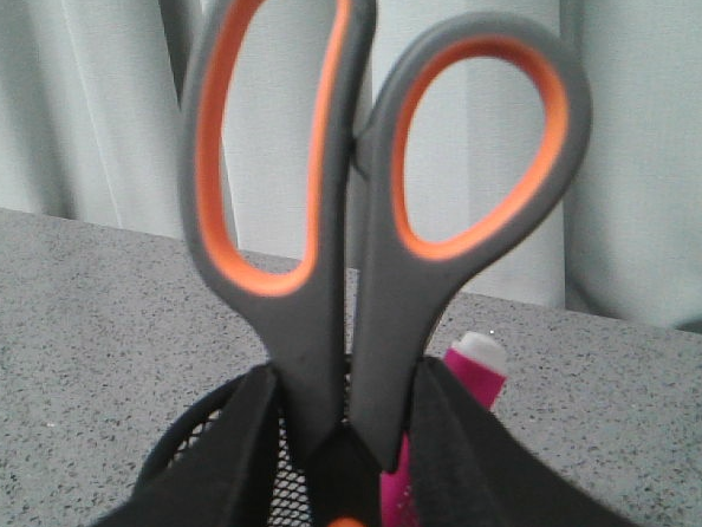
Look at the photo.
Find the distance between the spot at (53, 90) and the camera.
A. 97.7 cm
B. 186.7 cm
C. 26.8 cm
D. 51.1 cm
D. 51.1 cm
Less than 60 cm between the lens and the spot at (512, 303)?
A. Yes
B. No
A. Yes
i need the depth for the spot at (538, 455)
A. 57.3 cm
B. 122.4 cm
C. 26.8 cm
D. 261.3 cm
C. 26.8 cm
How far is the spot at (233, 436) from me, looking through this camera?
A. 30.1 cm
B. 8.5 cm
C. 16.0 cm
D. 4.5 cm
B. 8.5 cm
Which is the far one, the spot at (532, 171) or the spot at (628, 118)?
A. the spot at (532, 171)
B. the spot at (628, 118)
B. the spot at (628, 118)
